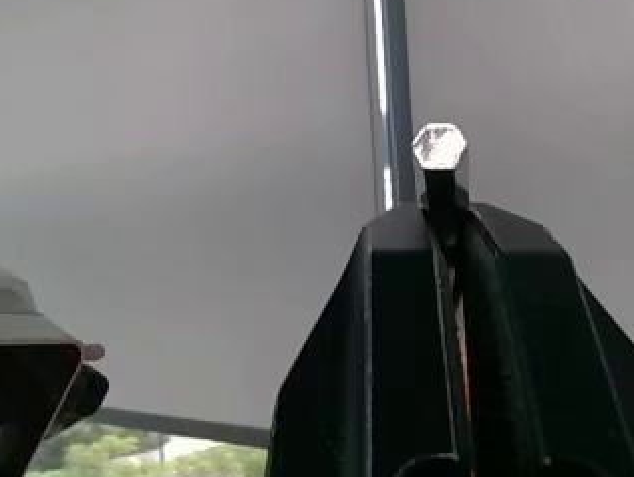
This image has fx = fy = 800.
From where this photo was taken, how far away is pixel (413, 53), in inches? 31.9
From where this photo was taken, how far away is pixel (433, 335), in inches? 2.7
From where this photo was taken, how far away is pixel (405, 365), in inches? 2.5
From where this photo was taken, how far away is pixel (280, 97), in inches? 35.6
